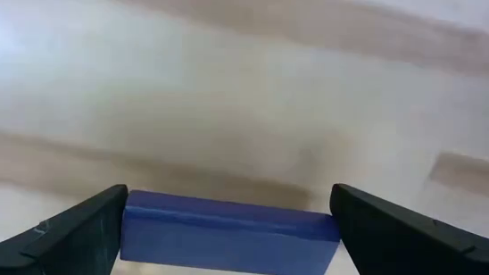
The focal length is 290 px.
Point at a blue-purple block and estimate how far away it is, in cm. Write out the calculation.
Position in the image: (228, 236)
Opposite edges: (122, 224), (336, 247)
Size in pixels = sqrt((336 - 122)^2 + (247 - 224)^2) = 215 px
Physical size ≈ 7.4 cm
Depth = focal length * physical size / size in pixels = 290 * 7.4 / 215 = 10.0 cm
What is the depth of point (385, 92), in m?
0.111
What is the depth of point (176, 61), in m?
0.110
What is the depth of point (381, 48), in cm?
10.6
